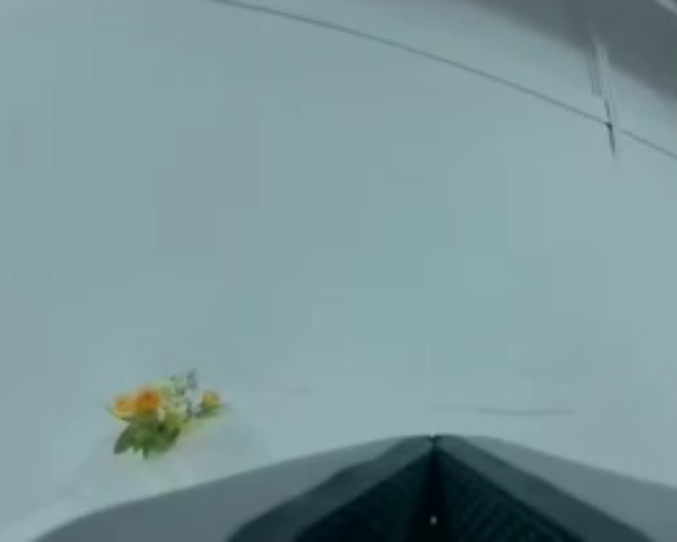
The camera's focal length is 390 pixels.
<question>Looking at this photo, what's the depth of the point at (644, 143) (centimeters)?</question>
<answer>Around 121.6 centimeters.</answer>
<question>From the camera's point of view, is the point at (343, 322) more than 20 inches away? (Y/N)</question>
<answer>Y</answer>
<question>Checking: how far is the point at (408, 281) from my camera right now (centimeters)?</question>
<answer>Approximately 93.0 centimeters.</answer>
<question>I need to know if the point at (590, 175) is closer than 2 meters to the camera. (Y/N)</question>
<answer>Y</answer>
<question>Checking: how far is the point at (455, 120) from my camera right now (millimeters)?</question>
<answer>Approximately 1087 millimeters.</answer>
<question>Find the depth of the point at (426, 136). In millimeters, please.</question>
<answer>Looks like 1055 millimeters.</answer>
